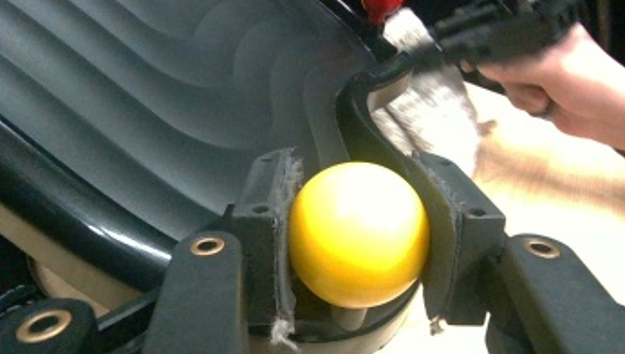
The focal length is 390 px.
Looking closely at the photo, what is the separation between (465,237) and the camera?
75 mm

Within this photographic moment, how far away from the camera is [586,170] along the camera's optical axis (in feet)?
1.358

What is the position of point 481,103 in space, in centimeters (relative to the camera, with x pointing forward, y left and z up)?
(51.5, -22.4, 9.7)

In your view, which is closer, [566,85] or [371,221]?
[371,221]

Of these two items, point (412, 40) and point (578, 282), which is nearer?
point (578, 282)

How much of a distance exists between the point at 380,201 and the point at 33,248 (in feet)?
0.368

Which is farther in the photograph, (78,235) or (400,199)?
(78,235)

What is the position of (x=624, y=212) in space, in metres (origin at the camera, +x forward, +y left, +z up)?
(0.360, -0.290, -0.033)

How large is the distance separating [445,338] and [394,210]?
175 mm

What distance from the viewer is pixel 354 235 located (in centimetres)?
8.2

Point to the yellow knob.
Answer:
(358,232)

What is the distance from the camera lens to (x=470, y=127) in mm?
347

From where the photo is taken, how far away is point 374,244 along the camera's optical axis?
0.082m

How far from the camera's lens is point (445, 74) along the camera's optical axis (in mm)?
327

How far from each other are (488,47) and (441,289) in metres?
0.262

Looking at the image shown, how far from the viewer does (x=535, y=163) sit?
409 mm

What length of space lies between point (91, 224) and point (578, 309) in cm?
11.8

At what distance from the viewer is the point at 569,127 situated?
12.73 inches
